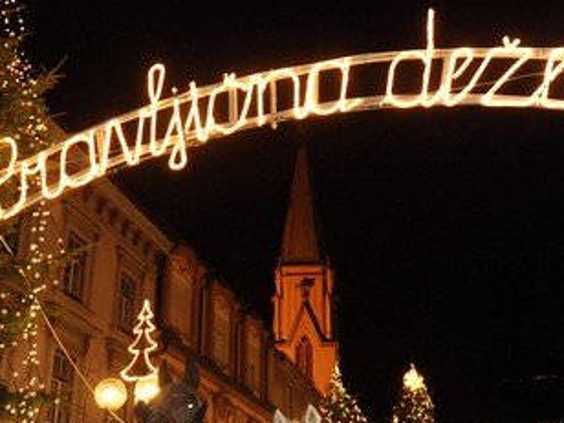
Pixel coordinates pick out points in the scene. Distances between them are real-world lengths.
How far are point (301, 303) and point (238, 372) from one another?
70.2 ft

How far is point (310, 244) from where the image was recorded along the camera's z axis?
6052cm

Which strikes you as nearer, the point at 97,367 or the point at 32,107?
the point at 32,107

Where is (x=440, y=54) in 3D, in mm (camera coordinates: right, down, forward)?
(1808, -1834, 9472)

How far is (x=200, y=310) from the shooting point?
103 feet

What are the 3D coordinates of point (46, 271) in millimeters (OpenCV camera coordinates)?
(-3479, 896, 11041)

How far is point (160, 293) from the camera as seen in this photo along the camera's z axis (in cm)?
2797

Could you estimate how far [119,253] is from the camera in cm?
2563

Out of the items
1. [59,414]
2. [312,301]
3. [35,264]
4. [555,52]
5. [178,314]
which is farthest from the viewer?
[312,301]

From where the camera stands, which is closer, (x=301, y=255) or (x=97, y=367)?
(x=97, y=367)

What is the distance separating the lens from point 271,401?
40.1 metres

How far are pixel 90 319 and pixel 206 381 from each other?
26.9ft

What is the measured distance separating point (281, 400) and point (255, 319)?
6348 mm

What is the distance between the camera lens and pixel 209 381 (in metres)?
30.0

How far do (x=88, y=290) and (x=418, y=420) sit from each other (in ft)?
87.4

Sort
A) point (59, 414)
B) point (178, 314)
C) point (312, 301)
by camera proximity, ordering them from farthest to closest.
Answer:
point (312, 301) → point (178, 314) → point (59, 414)

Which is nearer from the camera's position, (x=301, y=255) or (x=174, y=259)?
(x=174, y=259)

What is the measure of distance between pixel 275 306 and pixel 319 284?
12.0ft

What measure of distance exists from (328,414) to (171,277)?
435 inches

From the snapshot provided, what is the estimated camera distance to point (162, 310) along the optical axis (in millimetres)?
27595

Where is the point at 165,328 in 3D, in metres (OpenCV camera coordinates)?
(-4.07, 4.11, 26.66)

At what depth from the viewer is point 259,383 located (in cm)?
3852

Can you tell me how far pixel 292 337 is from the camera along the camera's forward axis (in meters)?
55.3
